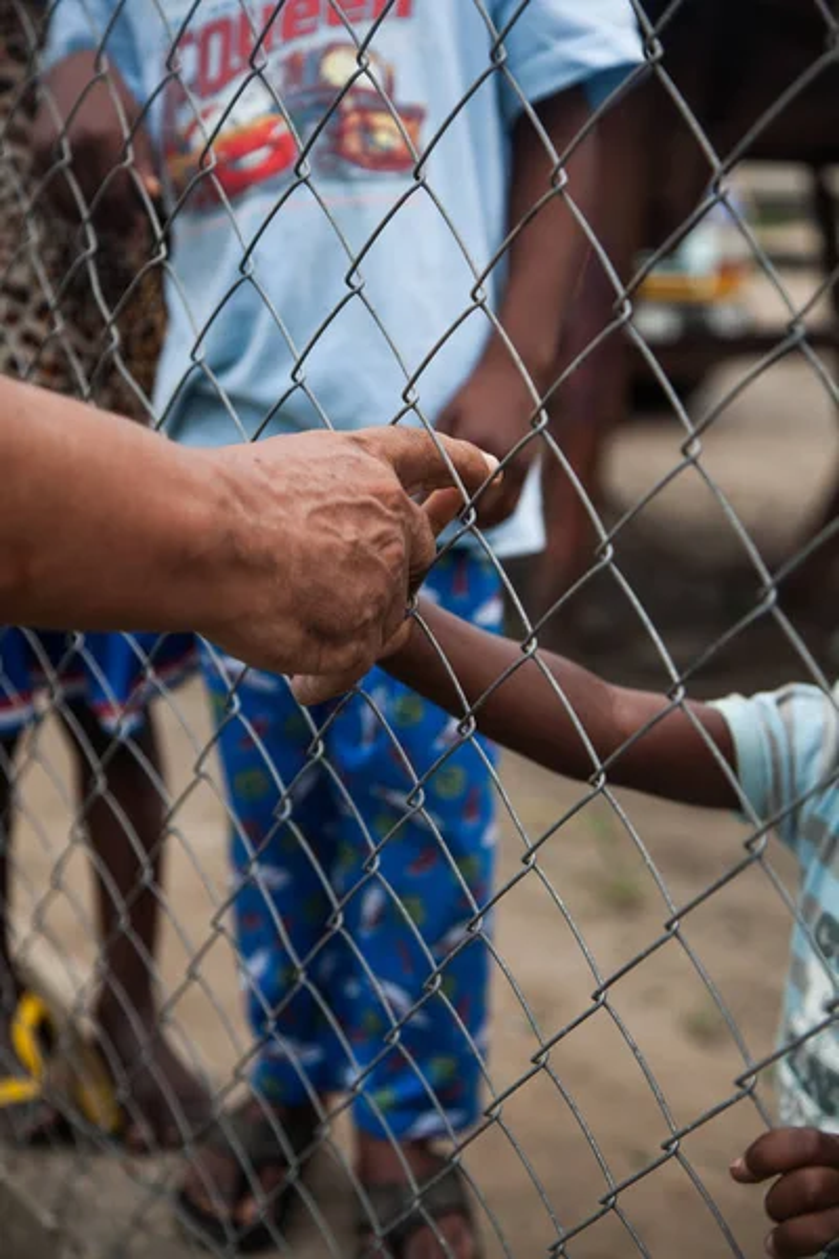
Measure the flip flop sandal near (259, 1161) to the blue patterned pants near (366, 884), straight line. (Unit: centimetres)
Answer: 30.4 centimetres.
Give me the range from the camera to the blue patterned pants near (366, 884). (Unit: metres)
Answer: 1.845 metres.
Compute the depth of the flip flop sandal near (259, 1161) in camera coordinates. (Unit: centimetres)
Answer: 197.1 centimetres.
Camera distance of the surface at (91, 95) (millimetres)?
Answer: 1849 millimetres.
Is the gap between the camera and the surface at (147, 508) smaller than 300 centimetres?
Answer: Yes.
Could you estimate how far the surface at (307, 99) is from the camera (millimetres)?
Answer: 1704 millimetres.
